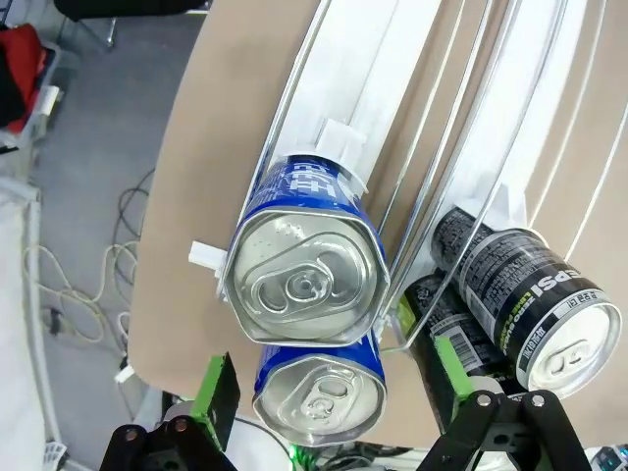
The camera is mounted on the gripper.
Input: Where along the depth axis is the point at [458, 35], counting from the camera?
Output: 19.7 centimetres
Input: how far between the point at [229, 54] and the Pepsi cans @ [534, 304]
Output: 22.3 centimetres
Input: From the point at [251, 186], how far is the point at [98, 211]?
Output: 123.1 centimetres
Input: How far apart are the point at [584, 419] and the point at [367, 250] in real space, point to point?
Output: 53.2 centimetres
Input: The point at [251, 186] vs the Pepsi cans @ [534, 304]: is the first one farther from the camera? Return a boolean.
Output: true
Input: Find the depth of the point at [229, 54].
Output: 20.0 centimetres
